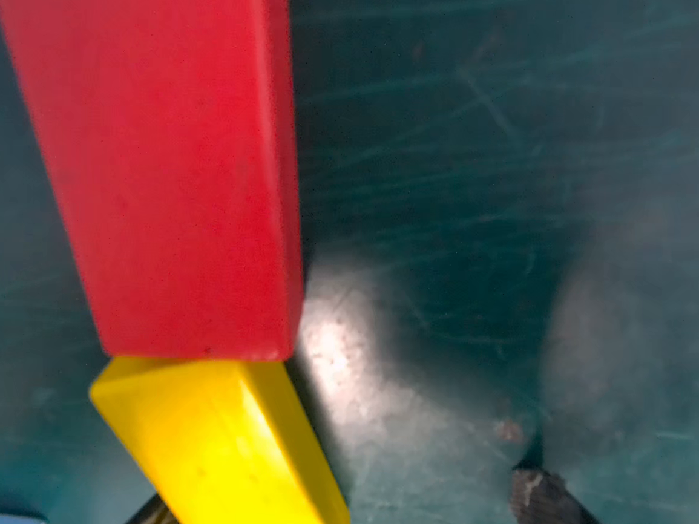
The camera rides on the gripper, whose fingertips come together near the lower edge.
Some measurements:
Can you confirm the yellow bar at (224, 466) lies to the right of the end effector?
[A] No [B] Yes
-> A
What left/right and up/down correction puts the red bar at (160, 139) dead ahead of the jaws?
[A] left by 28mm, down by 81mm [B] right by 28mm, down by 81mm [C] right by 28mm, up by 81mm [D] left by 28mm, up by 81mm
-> D
